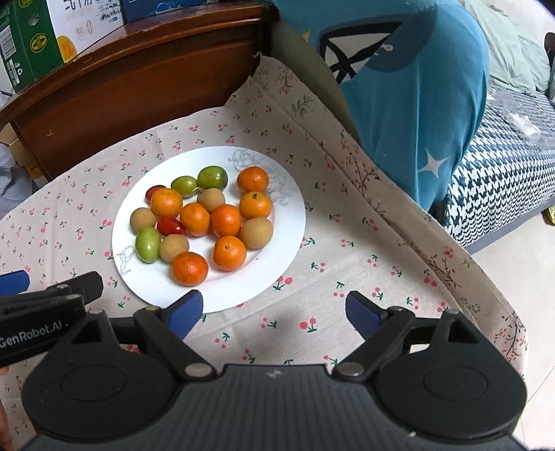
(1) The surface at (x=133, y=150) or the surface at (x=170, y=197): which one is nearer the camera?
Solution: The surface at (x=170, y=197) is closer.
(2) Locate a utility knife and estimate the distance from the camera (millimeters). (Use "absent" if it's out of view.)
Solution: absent
(3) Give a pixel on the cherry-print cloth, and its distance along the optical axis in millimeters. (Use "absent" if it's out of view.)
Solution: (x=347, y=278), 223 mm
(4) Is there a white plate in this image? Write 1 for yes and 0 for no.
Solution: 1
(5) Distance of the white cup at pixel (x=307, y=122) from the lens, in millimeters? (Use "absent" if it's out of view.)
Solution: absent
(6) Find the depth of the surface at (x=452, y=229). Measure in millimeters.
Solution: About 234 mm from the camera.
